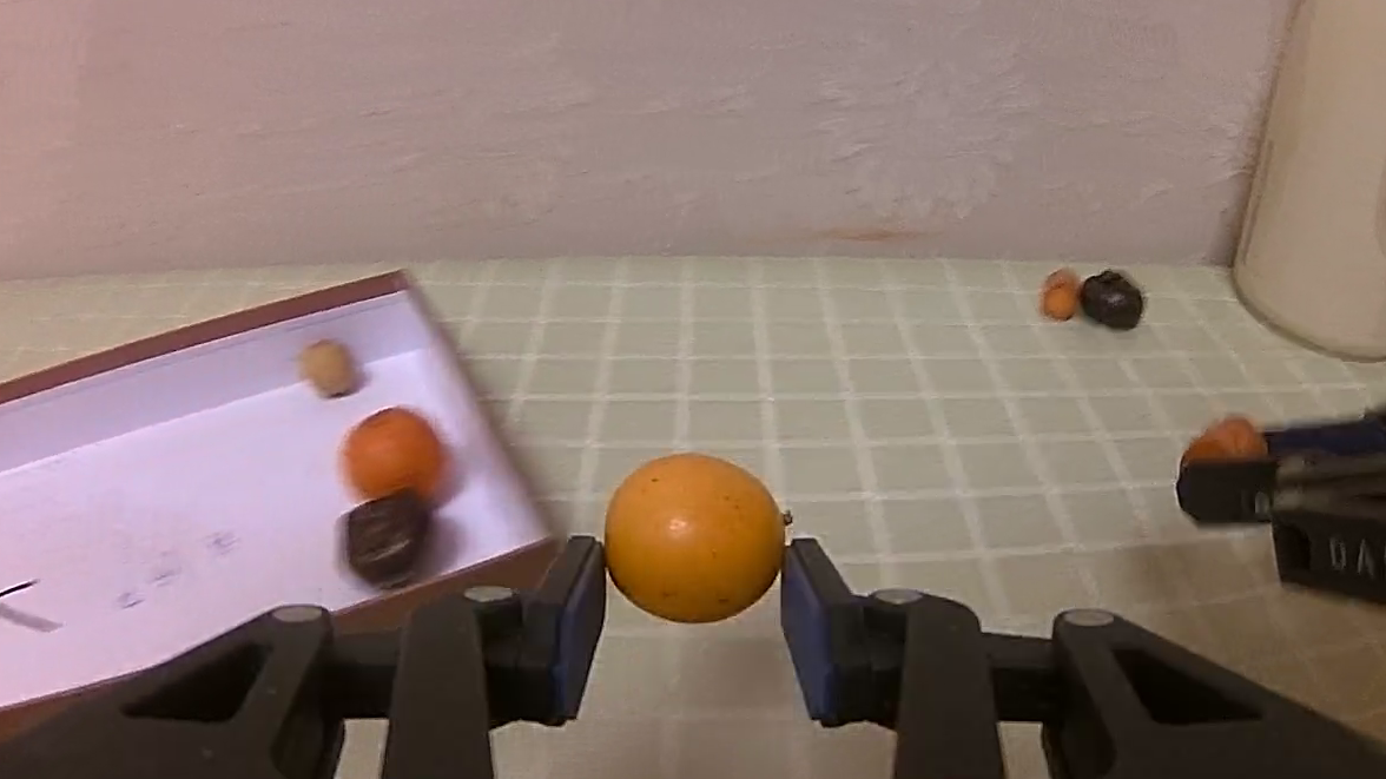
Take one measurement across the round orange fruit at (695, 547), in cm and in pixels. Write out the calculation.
True span ~ 3.0 cm
Edge pixels: (695, 453), (695, 624)
Span in pixels = 624 - 453 = 171 px
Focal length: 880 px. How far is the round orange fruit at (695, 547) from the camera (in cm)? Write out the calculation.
Distance from the camera = focal length * true span / span in pixels = 880 * 3.0 / 171 = 15.4 cm
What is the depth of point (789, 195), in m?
0.522
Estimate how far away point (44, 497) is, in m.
0.318
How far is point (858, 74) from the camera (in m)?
0.485
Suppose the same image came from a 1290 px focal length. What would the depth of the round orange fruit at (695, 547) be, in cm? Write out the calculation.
Distance from the camera = focal length * true span / span in pixels = 1290 * 3.0 / 171 = 22.6 cm
